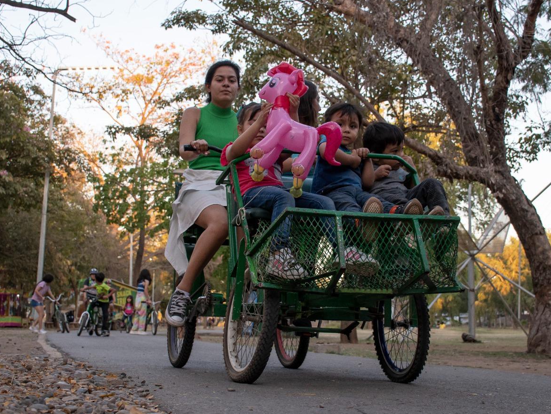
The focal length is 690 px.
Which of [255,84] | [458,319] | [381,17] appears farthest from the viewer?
[458,319]

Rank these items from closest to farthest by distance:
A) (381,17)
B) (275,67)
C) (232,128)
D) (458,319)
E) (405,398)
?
(405,398) < (275,67) < (232,128) < (381,17) < (458,319)

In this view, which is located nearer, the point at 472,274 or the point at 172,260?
the point at 172,260

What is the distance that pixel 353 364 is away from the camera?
7250 millimetres

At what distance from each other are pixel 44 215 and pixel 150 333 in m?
11.8

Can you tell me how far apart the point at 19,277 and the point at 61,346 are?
25.7 metres

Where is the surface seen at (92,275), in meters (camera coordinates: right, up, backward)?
(-4.60, -1.73, -17.29)

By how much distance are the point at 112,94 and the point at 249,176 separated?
26.5 meters

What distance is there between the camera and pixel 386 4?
32.7ft

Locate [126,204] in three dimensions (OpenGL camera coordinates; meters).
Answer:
(-5.12, 0.09, -23.71)

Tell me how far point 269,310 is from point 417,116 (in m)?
10.9

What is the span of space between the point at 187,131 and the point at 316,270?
206cm

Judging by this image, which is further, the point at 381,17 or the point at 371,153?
the point at 381,17

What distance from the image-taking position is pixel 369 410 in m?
3.41

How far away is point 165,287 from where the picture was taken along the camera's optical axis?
61037 millimetres

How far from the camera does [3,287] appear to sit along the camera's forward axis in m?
40.6

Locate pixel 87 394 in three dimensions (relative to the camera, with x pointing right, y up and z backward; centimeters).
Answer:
(-106, -106, -387)

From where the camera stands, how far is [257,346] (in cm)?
423

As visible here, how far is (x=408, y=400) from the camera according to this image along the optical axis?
12.6 ft

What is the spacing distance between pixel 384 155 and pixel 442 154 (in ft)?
22.0

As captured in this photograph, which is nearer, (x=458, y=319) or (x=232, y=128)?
(x=232, y=128)

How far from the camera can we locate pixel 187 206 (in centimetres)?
545

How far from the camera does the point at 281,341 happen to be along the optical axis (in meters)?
6.45
